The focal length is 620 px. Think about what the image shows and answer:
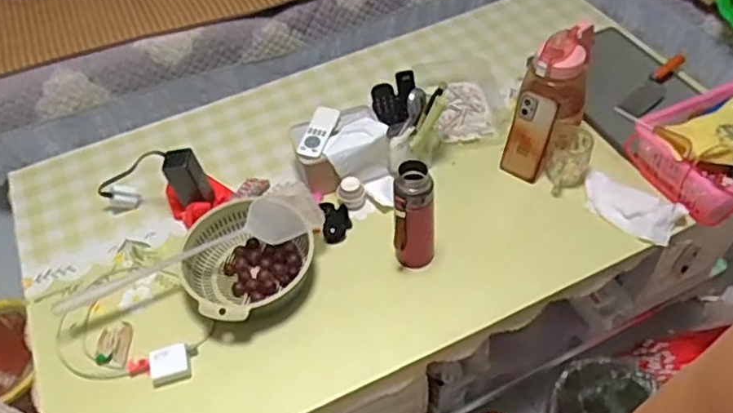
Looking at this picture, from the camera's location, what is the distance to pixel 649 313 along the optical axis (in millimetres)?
1395

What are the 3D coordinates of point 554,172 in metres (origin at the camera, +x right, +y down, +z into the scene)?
(0.356, -0.064, 1.166)

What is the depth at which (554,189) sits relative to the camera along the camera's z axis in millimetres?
1179

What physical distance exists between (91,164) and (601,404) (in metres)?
1.15

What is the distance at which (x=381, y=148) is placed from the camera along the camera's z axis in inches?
46.61

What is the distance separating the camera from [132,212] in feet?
4.00

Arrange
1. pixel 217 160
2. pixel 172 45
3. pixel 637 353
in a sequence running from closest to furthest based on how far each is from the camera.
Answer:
pixel 217 160 < pixel 637 353 < pixel 172 45

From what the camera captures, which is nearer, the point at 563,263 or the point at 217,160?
the point at 563,263

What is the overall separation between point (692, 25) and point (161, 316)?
1.64m

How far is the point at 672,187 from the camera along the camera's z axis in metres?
1.14

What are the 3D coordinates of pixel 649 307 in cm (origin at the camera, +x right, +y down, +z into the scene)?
(62.7, 22.3, 137.4)

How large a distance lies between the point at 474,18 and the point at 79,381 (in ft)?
3.94

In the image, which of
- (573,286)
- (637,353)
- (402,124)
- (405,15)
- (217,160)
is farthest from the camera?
(405,15)

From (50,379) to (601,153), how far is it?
3.505 ft

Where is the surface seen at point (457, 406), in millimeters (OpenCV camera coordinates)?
(187, 407, 1263)

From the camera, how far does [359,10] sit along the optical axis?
190.2 centimetres

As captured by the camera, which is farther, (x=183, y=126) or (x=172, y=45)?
(x=172, y=45)

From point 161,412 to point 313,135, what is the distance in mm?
537

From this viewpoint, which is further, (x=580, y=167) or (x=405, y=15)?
(x=405, y=15)

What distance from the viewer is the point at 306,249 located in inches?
42.39

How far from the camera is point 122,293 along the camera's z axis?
1.08m

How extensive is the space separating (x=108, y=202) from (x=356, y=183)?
1.616 ft

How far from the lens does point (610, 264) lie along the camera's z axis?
3.539 feet
